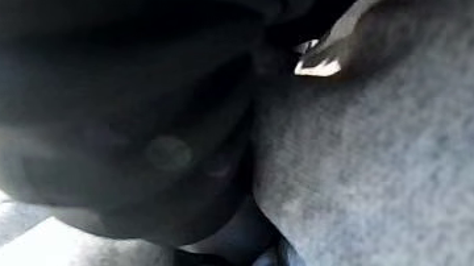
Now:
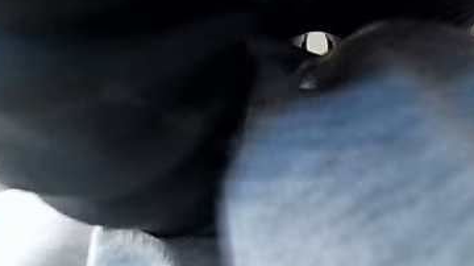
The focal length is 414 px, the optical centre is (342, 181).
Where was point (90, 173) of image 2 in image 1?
on the gripper
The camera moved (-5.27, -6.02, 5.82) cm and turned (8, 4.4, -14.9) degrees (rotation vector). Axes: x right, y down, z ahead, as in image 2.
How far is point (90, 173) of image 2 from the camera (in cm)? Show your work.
Match in image 1: it moves with the camera, so can't triangulate
Depth by eye ≈ 6.2 cm
